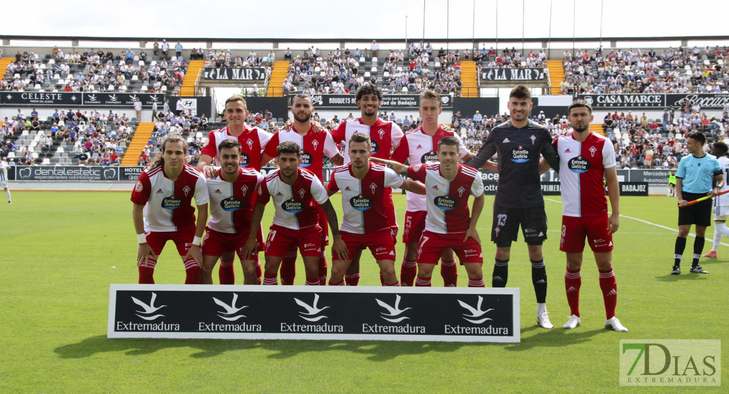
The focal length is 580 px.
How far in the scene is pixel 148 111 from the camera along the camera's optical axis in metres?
41.8

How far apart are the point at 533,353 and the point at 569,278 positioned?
1.34m

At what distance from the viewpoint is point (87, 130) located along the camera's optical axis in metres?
39.3

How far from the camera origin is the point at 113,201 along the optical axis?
2483 centimetres

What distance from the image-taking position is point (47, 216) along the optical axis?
17.8 metres

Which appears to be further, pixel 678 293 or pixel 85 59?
pixel 85 59

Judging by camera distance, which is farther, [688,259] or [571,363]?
[688,259]

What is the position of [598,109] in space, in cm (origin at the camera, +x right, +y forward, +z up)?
(1630, 4069, 606)

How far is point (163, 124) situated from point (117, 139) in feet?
10.2

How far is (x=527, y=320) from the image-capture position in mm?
6102

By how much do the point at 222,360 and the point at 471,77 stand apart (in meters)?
43.5

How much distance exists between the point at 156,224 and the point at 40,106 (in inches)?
1634

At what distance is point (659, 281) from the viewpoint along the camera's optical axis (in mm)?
8273

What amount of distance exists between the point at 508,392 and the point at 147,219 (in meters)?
4.17

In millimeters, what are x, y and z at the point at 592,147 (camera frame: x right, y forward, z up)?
(2312, 5938, 504)

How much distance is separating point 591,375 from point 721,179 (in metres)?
6.38

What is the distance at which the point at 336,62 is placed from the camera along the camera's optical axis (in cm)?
4781

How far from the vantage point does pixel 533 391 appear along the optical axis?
4.10m

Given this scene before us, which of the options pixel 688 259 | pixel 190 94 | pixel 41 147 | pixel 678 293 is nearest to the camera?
pixel 678 293

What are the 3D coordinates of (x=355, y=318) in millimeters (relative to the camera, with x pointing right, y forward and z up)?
(-80, 5301, -1099)

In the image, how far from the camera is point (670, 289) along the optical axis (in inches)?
301

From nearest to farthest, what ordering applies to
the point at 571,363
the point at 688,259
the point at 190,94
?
the point at 571,363, the point at 688,259, the point at 190,94

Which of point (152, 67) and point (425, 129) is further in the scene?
point (152, 67)
